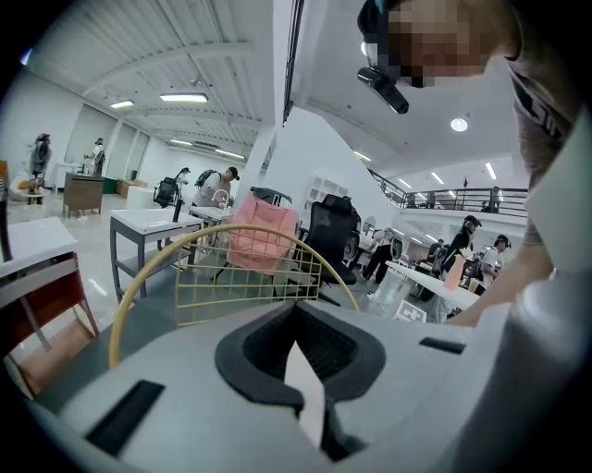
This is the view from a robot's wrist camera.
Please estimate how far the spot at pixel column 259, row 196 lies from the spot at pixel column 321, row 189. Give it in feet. 6.0 ft.
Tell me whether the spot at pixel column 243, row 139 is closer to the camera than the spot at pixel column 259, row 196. No.
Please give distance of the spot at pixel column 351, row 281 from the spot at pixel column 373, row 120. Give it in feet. 23.5 ft.
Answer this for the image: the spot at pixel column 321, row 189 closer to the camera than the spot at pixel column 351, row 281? No.
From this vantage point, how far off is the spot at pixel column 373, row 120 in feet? 15.2 ft.
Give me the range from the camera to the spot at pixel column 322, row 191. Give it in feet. 11.0 ft.
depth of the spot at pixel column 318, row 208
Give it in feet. 5.0 ft.
